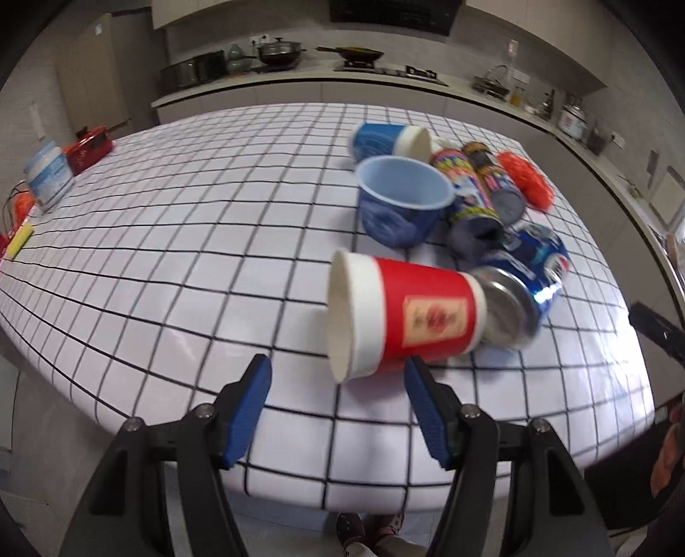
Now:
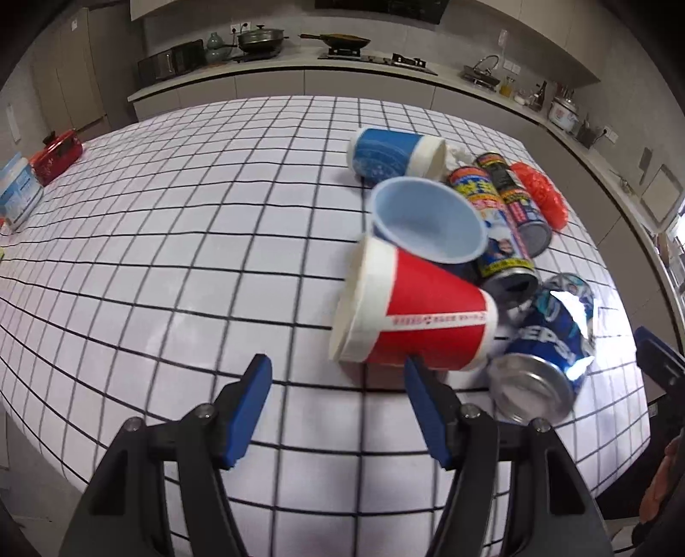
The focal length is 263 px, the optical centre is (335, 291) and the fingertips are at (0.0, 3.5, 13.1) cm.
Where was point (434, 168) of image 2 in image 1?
[418, 152]
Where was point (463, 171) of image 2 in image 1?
[443, 153]
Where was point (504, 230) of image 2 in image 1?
[471, 189]
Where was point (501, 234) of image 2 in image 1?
[468, 192]
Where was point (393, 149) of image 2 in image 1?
[384, 137]
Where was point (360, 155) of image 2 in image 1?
[357, 143]
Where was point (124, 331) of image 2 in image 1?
[135, 306]
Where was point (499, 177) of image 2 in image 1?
[479, 159]
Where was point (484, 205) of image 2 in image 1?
[456, 174]
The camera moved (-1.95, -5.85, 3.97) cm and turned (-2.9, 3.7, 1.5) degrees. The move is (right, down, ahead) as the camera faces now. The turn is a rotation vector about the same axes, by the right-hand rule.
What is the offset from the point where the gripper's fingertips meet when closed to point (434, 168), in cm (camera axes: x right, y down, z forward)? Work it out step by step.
Same point in image 1: (418, 152)
Lens distortion: significant, but it mostly cancels in the depth
Corrected for the turn = (418, 152) rotated by (2.9, -3.7, -1.5) degrees = (398, 135)
Disparity in x = 398 − 434 = -36 px
Pixels from centre = 398 − 335 = 63 px
Depth = (focal length × move right − pixels from centre × move ahead) / disparity = (263 × (-1.95) − 63 × 3.97) / (-36) = (-512.85 − 250.11) / (-36) = -762.96 / (-36) = 21.2 cm
Right of the camera ≈ 9.2 cm
Down from the camera ≈ -11.5 cm
Offset = (right, down, depth) − fingertips = (9.2, -11.5, 21.2) − (0.0, 3.5, 13.1) = (9.2, -15.0, 8.1) cm
Would the fingertips close on that exact spot? no
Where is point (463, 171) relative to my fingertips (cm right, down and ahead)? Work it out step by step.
Same point in image 1: (443, 153)
Lens distortion: significant, but it mostly cancels in the depth
Corrected for the turn = (443, 153) rotated by (2.9, -3.7, -1.5) degrees = (423, 137)
Disparity in x = 423 − 463 = -40 px
Pixels from centre = 423 − 335 = 88 px
Depth = (focal length × move right − pixels from centre × move ahead) / disparity = (263 × (-1.95) − 88 × 3.97) / (-40) = (-512.85 − 349.36) / (-40) = -862.21 / (-40) = 21.6 cm
Right of the camera ≈ 12.5 cm
Down from the camera ≈ -11.8 cm
Offset = (right, down, depth) − fingertips = (12.5, -11.8, 21.6) − (0.0, 3.5, 13.1) = (12.5, -15.3, 8.5) cm
Would the fingertips close on that exact spot? no
